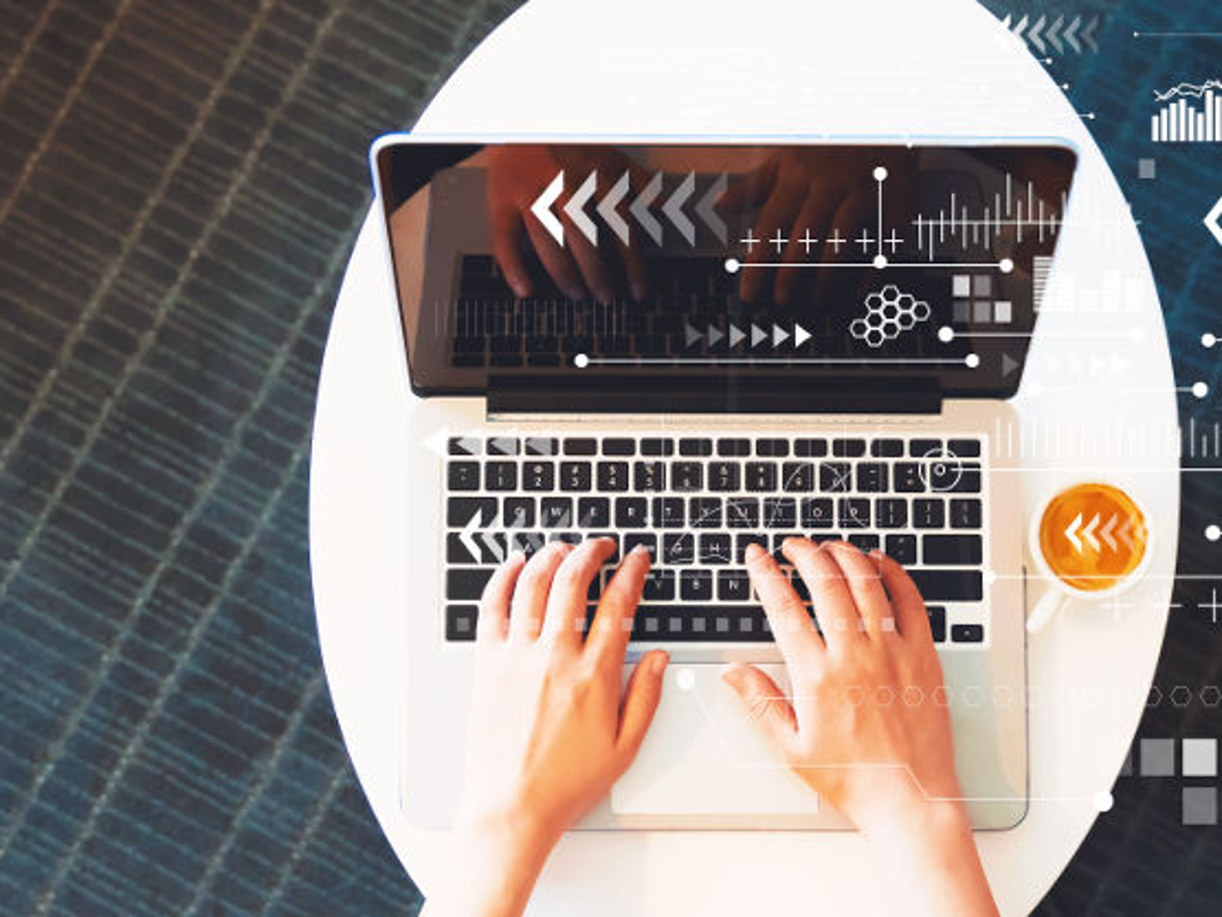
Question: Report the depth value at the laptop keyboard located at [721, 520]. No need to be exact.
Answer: 89 cm

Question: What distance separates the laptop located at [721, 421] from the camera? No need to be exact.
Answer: 89 cm

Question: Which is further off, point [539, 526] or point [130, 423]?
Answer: point [130, 423]

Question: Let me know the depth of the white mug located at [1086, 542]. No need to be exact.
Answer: 88 cm

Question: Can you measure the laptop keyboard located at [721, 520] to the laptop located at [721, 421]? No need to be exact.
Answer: 5 cm

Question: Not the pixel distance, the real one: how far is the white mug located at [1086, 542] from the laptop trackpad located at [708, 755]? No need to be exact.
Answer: 22 cm

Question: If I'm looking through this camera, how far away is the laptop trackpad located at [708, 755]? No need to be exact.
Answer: 89 cm

